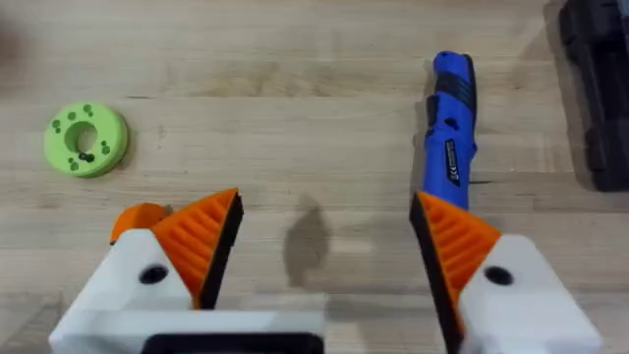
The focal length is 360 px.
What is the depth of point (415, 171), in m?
0.415
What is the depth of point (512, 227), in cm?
40.2
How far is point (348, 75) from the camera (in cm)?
43.9
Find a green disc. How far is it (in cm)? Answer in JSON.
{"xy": [85, 140], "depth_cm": 42.6}
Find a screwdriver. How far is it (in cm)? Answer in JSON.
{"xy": [447, 128], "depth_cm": 38.3}
